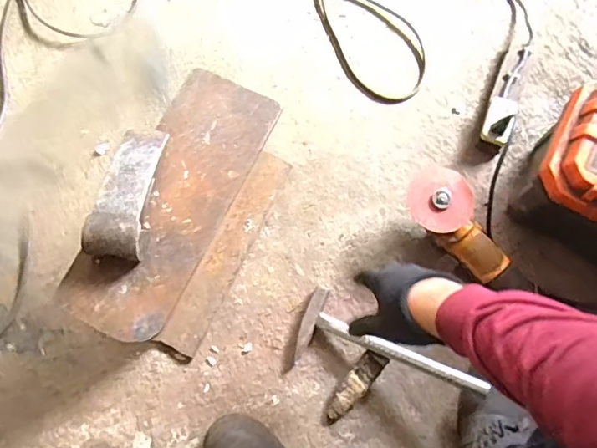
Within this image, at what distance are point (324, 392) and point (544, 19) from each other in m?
0.816

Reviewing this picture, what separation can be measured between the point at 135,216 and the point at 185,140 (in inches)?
4.67

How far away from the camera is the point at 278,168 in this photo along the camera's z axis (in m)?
0.823

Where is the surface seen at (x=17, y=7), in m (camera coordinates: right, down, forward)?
(-0.530, -0.409, 0.913)

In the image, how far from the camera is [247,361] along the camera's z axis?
754 mm

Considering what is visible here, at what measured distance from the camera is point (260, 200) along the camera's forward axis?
811 millimetres

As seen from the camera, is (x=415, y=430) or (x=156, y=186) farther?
(x=415, y=430)

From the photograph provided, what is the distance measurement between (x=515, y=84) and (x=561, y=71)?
12.1 centimetres

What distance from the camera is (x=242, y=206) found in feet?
2.636

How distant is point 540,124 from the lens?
2.867 feet

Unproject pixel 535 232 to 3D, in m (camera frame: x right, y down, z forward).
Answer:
(0.398, 0.015, 0.813)

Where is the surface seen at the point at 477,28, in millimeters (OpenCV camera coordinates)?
(344, -377, 934)

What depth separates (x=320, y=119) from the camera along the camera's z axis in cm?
86.1

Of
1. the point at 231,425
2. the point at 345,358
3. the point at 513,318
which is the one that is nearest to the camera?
the point at 513,318

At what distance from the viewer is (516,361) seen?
14.74 inches

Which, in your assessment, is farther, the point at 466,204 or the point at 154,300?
the point at 466,204

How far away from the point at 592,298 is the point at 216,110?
2.202 ft

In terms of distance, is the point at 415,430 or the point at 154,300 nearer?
the point at 154,300

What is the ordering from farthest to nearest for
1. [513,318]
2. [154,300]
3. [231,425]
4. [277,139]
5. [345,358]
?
[277,139] > [345,358] > [231,425] > [154,300] > [513,318]

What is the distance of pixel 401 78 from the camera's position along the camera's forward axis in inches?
34.71

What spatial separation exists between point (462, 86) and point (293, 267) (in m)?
0.457

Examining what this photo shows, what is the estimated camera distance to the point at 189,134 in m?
0.571

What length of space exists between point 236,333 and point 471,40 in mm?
696
